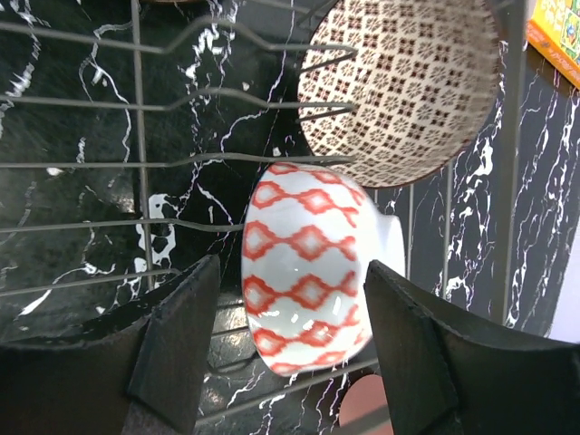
Along where the gripper points, the separation between its tips and the beige-brown patterned bowl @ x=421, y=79 is 12cm.
Relative to the gripper, the beige-brown patterned bowl is on the right.
